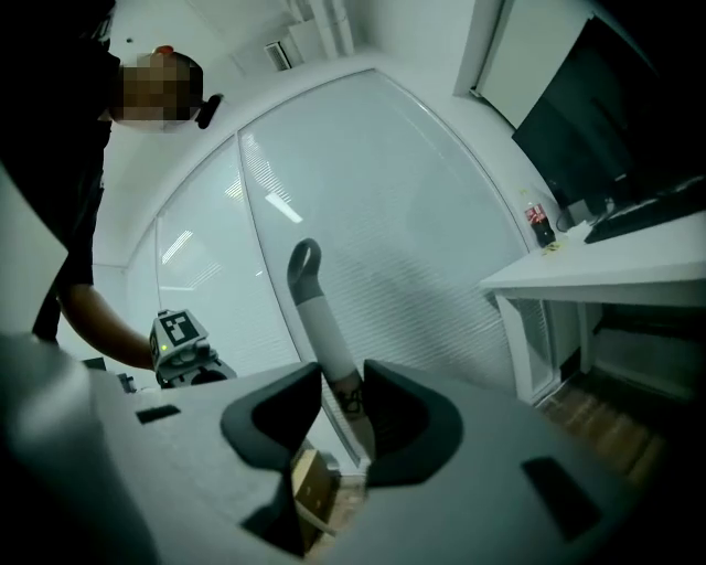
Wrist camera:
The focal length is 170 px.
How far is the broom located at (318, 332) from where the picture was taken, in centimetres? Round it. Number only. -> 10
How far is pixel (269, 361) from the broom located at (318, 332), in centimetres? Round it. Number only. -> 79
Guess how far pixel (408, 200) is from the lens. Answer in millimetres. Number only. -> 649
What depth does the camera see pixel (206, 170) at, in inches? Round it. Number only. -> 35
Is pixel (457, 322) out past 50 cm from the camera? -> Yes.
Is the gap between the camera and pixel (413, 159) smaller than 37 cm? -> No.
